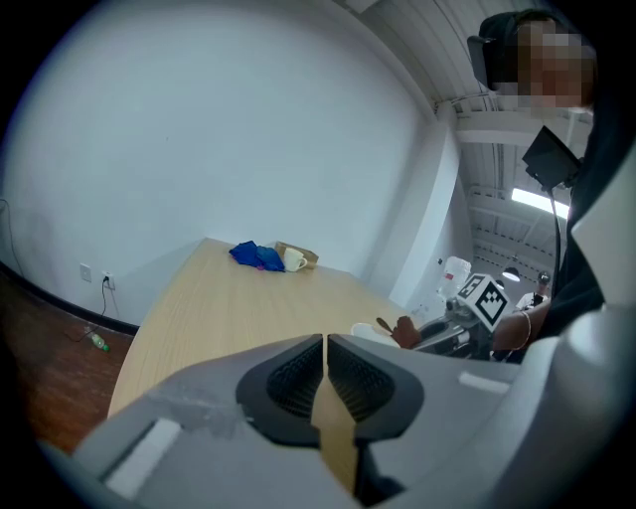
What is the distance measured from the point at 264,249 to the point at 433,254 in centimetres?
202.1

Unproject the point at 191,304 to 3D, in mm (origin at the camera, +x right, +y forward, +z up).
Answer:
(-247, 229, -94)

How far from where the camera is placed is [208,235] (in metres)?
0.629

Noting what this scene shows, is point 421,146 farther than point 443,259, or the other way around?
point 443,259

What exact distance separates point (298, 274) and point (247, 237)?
33.2cm

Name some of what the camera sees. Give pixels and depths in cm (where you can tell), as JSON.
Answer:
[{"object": "blue cloth", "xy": [255, 255], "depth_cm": 55.6}, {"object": "brown box", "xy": [310, 257]}]

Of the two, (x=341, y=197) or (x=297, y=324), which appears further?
(x=341, y=197)

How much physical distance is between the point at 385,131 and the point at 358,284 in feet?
3.632

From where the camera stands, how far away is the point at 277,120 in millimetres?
593

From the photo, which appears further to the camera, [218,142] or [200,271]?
[218,142]

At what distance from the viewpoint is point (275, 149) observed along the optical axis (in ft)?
2.108

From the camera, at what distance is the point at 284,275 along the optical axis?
0.580m

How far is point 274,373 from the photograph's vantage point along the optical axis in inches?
2.06

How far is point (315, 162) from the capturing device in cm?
74.4

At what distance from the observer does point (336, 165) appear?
0.796m

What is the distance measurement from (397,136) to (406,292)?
4.051 feet

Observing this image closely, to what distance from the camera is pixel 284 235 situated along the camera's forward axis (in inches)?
31.25

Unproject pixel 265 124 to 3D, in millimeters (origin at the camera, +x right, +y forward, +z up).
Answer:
(-267, 578, 649)
